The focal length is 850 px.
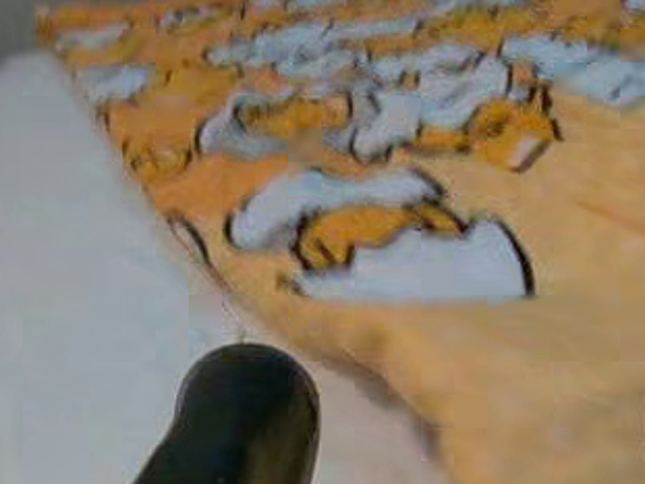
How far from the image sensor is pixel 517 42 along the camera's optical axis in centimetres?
85.6

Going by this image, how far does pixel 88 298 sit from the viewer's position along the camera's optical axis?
20.97 inches

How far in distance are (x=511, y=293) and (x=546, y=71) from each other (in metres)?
0.392

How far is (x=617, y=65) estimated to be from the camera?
2.399ft

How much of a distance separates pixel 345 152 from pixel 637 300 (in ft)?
1.018

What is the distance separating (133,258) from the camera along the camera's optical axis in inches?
22.41

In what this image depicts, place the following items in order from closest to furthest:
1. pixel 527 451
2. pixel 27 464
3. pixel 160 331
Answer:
pixel 527 451
pixel 27 464
pixel 160 331

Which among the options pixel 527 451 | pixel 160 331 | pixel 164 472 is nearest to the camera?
pixel 164 472

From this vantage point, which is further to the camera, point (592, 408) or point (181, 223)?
point (181, 223)

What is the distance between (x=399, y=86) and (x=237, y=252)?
1.068ft

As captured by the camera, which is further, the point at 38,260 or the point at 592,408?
the point at 38,260

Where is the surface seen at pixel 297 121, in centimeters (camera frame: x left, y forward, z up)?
(1.9, 73.5, 10.0)

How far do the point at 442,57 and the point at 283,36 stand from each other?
10.27 inches

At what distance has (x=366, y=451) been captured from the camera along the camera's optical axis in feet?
1.169

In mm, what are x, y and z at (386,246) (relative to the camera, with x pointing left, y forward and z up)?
(-37, 481, -3)

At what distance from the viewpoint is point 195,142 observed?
731 mm

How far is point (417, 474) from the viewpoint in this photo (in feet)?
1.113

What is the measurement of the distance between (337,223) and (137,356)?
5.55 inches

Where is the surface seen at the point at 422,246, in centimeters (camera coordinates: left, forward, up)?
(-5.7, 47.5, -0.3)

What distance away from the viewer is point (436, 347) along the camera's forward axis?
336mm

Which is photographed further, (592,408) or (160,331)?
(160,331)

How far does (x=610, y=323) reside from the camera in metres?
0.362

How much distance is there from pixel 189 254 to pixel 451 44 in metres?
0.454
